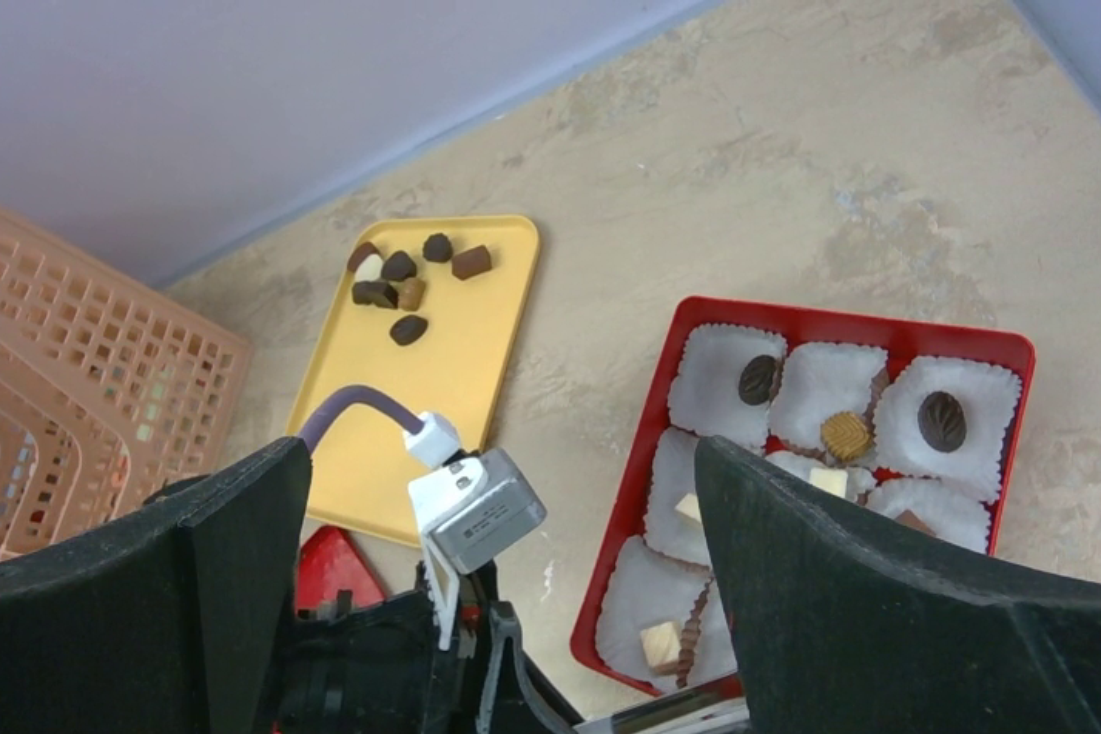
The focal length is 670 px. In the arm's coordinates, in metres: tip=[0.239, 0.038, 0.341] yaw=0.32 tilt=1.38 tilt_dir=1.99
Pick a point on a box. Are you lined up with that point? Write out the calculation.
Box: at (645, 447)
Going straight down, the gripper lands at: (750, 614)
Offset right in the picture ~ -0.047 m
Offset up in the picture ~ 0.108 m
Picture right, in the arm's axes = (cos(yaw), sin(yaw)) = (cos(0.32), sin(0.32)) = (0.949, 0.315)
Picture up, in the arm's axes = (-sin(yaw), cos(yaw)) = (-0.315, 0.949)
Move = offset right * picture right + offset up * picture up = -0.047 * (0.949, 0.315) + 0.108 * (-0.315, 0.949) = (-0.079, 0.088) m
Goal = tip + move = (0.239, 0.038) + (-0.079, 0.088) = (0.160, 0.126) m
Length of the move = sqrt((-0.079)**2 + 0.088**2) = 0.118 m
Lined up (within 0.02 m)? 0.118 >= 0.02, so no
